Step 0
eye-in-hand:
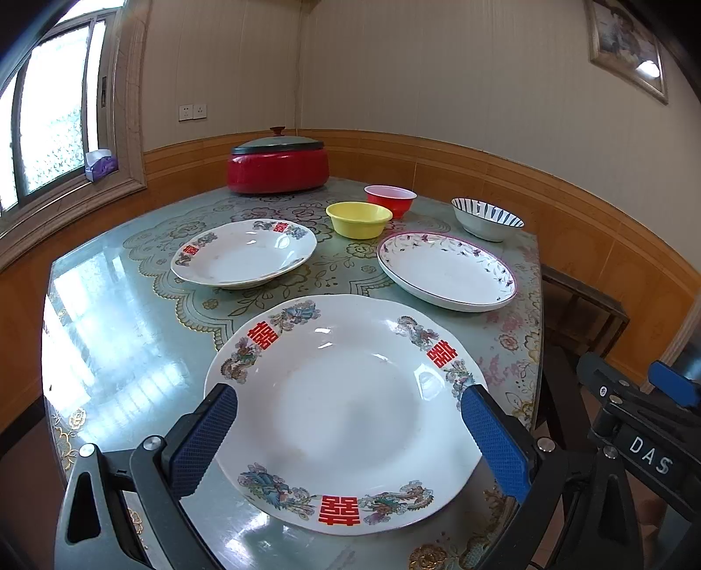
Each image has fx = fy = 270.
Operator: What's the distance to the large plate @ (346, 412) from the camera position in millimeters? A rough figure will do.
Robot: roughly 191 millimeters
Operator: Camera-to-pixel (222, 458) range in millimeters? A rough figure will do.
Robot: roughly 127 millimeters
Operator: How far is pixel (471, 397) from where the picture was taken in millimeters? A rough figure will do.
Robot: roughly 100 millimeters
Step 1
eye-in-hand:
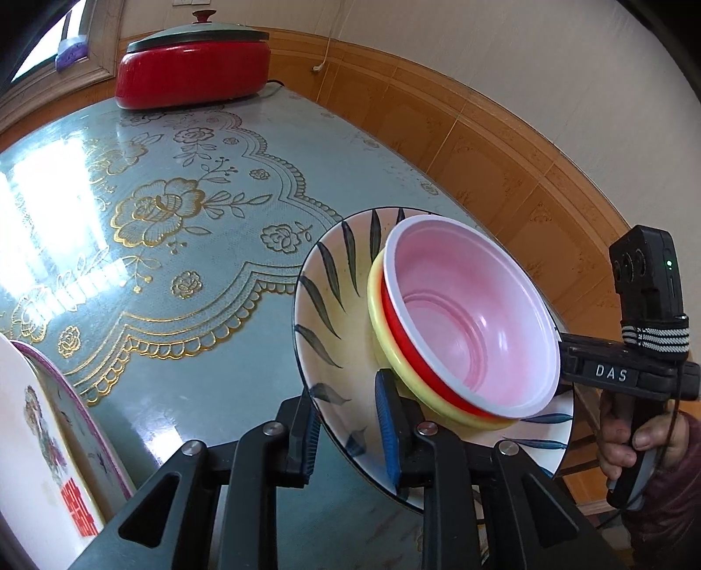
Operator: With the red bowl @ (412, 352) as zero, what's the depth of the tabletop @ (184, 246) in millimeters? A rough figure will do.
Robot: roughly 65 millimeters
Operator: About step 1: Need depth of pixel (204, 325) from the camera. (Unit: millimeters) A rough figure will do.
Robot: roughly 140 millimeters
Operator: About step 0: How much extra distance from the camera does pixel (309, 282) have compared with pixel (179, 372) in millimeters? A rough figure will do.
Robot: roughly 133 millimeters
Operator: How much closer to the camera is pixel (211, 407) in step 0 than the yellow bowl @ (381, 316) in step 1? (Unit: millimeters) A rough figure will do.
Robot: 24 millimeters
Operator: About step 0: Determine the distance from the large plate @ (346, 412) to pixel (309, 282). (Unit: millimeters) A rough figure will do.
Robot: roughly 198 millimeters
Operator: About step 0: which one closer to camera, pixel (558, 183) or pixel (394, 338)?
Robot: pixel (394, 338)
